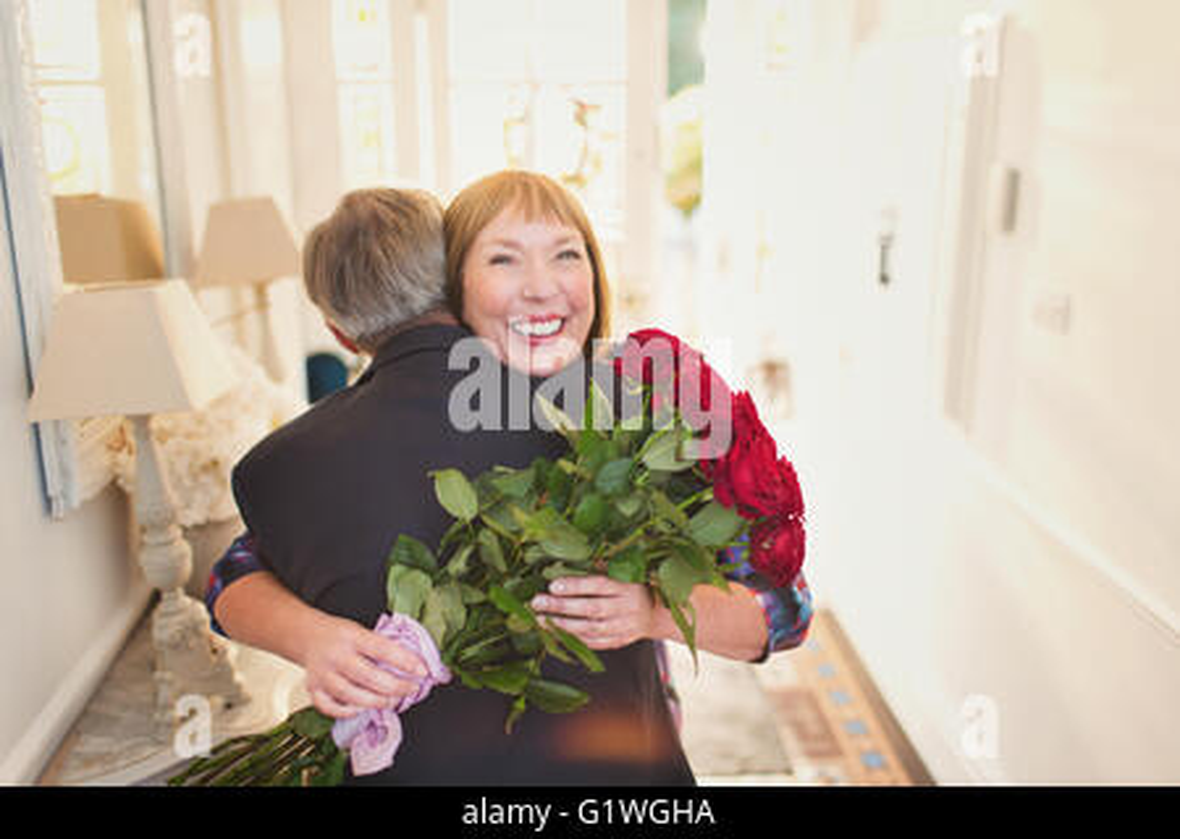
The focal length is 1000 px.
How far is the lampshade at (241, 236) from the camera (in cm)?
247.1
